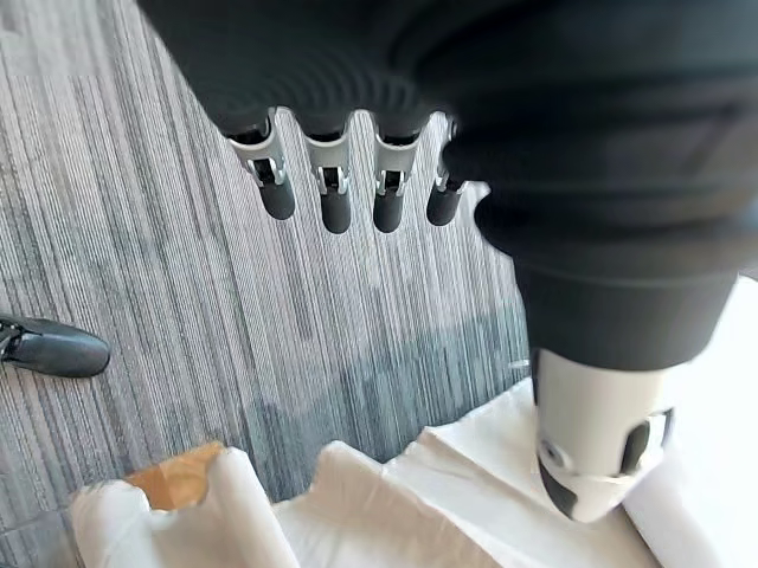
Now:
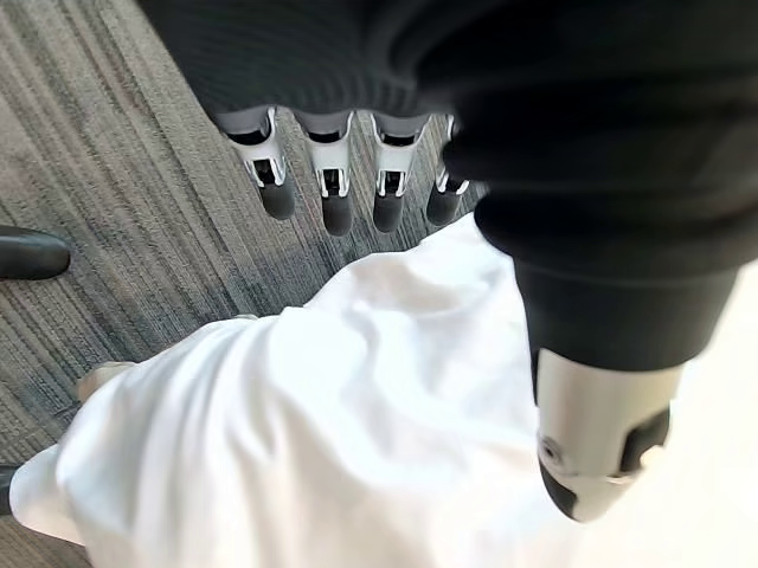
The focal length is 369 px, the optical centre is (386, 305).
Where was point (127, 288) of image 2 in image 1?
[151, 394]
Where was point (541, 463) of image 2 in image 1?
on the gripper
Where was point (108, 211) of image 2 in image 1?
[159, 320]
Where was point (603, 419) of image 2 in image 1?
on the gripper
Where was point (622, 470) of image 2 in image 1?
on the gripper
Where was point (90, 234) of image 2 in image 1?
[135, 339]
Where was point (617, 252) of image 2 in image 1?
on the gripper
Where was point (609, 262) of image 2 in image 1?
on the gripper
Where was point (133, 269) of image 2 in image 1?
[162, 376]
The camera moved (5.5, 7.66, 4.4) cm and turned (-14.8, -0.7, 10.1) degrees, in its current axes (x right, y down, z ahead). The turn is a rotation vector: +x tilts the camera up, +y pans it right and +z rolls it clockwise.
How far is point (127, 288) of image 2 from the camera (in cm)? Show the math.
Same point in image 1: (151, 394)
Lens distortion: small
Corrected for the turn = (151, 394) rotated by (14.8, 0.7, -10.1) degrees = (177, 334)
Parallax in x = 177 - 127 = 50 px
Pixels from centre = 177 - 386 = -209 px
Depth = (focal length * move right - pixels from centre * move ahead) / parallax = (369 * 5.5 - (-209) * 4.4) / 50 = (2029.5 - (-919.6)) / 50 = 2949.1 / 50 = 59.0 cm
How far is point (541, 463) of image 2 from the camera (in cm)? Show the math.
Same point in image 1: it moves with the camera, so can't triangulate
Estimated depth ≈ 8.8 cm
